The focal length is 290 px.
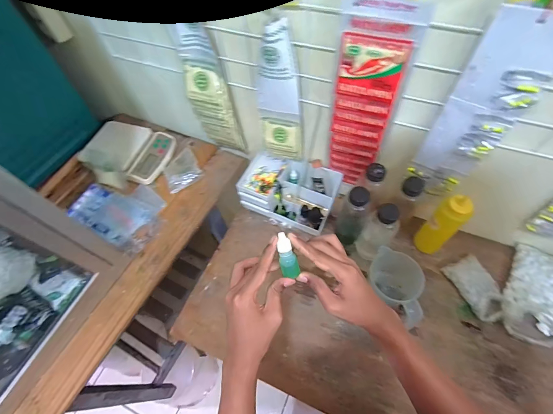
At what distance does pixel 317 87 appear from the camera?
54.5 centimetres

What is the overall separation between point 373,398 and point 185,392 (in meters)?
0.768

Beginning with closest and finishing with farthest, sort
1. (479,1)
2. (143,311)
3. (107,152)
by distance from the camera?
(479,1)
(107,152)
(143,311)

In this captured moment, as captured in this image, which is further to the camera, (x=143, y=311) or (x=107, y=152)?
(x=143, y=311)

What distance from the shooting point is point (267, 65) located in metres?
0.510

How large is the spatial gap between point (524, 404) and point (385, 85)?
2.103 feet

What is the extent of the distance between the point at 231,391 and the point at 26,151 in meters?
0.771

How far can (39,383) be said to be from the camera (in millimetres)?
541

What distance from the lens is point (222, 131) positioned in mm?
709

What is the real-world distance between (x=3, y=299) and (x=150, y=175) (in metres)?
0.369

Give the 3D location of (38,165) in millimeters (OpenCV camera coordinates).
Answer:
(-613, -106, 743)

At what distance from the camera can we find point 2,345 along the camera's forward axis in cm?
49.3

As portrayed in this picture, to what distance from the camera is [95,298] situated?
59.7 cm

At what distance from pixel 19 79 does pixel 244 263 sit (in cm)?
70.2

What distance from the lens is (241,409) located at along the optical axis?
1.089ft

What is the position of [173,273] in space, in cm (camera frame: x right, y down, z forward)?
(-38.8, 24.9, 108.2)

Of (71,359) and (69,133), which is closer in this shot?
(71,359)

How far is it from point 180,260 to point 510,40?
1.070m

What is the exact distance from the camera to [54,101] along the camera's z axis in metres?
0.730

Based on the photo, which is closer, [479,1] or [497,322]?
[479,1]

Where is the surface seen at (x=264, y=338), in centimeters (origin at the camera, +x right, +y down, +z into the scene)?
(-1.5, 15.9, 34.8)

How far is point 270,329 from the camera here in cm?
35.0

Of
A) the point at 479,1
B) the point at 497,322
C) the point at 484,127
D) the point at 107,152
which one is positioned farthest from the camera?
the point at 107,152
